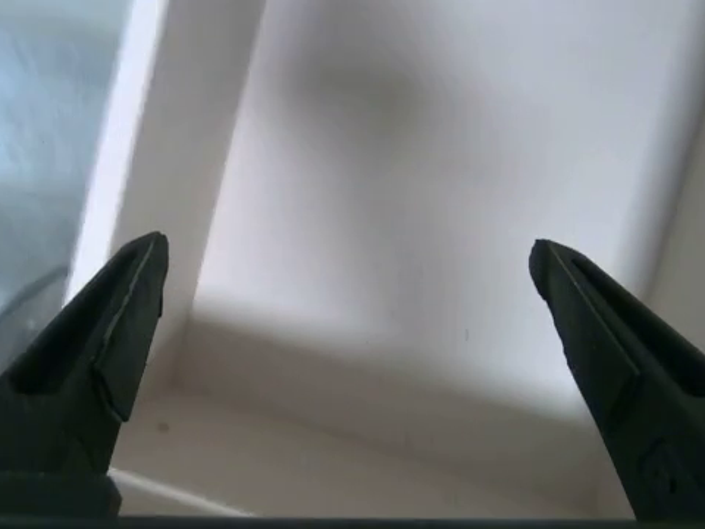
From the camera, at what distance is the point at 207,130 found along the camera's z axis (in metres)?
0.328

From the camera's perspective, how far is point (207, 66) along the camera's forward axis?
1.004ft

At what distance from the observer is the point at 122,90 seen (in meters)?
0.256

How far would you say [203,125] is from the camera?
322 millimetres

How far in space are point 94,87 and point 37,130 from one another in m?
0.122

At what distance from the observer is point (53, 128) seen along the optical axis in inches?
29.21

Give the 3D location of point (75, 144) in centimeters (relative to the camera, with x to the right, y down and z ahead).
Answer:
(-44.6, -19.3, 74.0)

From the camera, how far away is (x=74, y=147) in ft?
2.430

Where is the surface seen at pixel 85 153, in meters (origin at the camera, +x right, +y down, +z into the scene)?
(-0.428, -0.179, 0.740)

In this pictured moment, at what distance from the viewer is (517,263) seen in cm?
35.2

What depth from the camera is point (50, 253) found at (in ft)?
2.460

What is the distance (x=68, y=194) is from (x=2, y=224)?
13.3 cm

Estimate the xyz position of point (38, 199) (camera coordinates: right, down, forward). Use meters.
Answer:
(-0.515, -0.108, 0.750)

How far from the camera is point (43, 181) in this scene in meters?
0.749
